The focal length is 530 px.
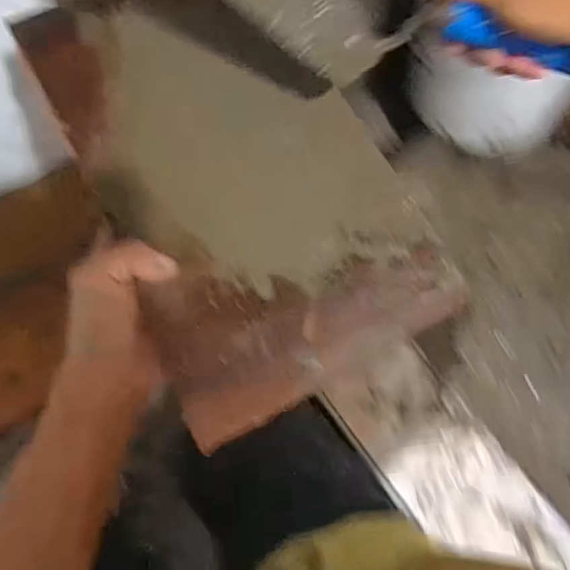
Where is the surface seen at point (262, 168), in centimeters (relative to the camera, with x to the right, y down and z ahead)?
(-1.6, -8.2, 36.4)

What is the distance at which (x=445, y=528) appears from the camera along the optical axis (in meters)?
0.695

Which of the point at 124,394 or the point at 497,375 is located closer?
the point at 124,394

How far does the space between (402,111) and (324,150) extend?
2.531 feet

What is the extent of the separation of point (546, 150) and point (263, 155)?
2.518 feet

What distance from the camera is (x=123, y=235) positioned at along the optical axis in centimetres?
36.6

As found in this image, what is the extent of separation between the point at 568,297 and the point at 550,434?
0.730 feet

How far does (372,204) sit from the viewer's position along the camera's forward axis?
0.365 m

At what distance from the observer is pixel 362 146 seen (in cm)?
36.2

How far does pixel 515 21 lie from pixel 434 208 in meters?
0.548

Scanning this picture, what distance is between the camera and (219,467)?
67.9cm

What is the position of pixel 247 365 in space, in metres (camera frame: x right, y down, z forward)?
(-0.024, 0.050, 0.348)

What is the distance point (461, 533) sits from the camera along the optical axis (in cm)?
69.5

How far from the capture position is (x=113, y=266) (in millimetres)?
339

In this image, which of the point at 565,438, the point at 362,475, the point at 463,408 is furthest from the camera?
the point at 565,438

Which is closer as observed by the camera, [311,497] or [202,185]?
[202,185]

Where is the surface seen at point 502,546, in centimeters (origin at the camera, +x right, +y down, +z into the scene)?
(26.3, 31.3, 68.8)

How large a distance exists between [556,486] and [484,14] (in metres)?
0.701

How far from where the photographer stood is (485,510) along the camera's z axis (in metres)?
0.703

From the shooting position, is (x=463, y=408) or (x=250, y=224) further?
(x=463, y=408)

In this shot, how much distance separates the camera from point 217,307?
1.162ft

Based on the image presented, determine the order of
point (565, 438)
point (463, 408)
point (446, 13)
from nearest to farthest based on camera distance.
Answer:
point (446, 13), point (463, 408), point (565, 438)

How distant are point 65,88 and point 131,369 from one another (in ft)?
0.696
